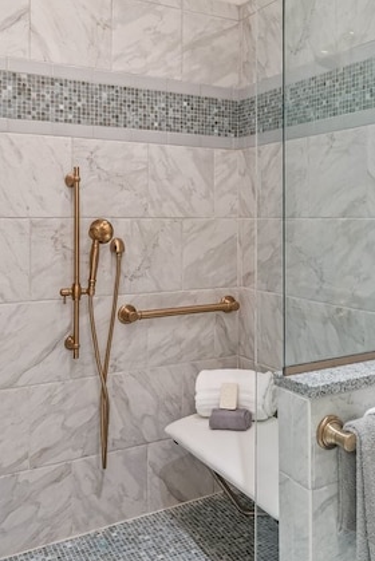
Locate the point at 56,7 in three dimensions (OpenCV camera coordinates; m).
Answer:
(-0.51, -1.08, 2.26)

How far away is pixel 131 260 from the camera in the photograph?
8.24 ft

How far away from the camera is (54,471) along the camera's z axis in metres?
2.46

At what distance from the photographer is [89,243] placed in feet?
7.95

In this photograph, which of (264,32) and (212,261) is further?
(212,261)

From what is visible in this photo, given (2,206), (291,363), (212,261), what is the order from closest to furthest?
1. (291,363)
2. (2,206)
3. (212,261)

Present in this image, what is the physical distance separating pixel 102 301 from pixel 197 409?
0.58 metres

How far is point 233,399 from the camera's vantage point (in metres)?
2.41

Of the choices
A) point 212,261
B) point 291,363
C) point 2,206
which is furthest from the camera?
point 212,261

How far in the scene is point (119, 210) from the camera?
2.46 meters

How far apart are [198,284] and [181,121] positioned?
74cm

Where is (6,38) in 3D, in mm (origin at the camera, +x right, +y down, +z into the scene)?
(-683, -923, 2203)

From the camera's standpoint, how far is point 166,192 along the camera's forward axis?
8.39 feet

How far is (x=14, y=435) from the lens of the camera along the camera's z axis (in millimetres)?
2374

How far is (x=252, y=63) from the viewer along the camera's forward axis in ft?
8.68

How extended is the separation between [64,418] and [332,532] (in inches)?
54.2

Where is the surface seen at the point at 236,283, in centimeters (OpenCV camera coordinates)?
(24, 0, 277)

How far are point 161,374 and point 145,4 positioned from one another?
1.60 meters

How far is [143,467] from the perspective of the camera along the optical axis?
263cm

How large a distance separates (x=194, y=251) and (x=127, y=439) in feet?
2.77

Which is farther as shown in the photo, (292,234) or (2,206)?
(2,206)

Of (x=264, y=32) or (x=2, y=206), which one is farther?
(x=2, y=206)

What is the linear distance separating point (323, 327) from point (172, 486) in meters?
1.54
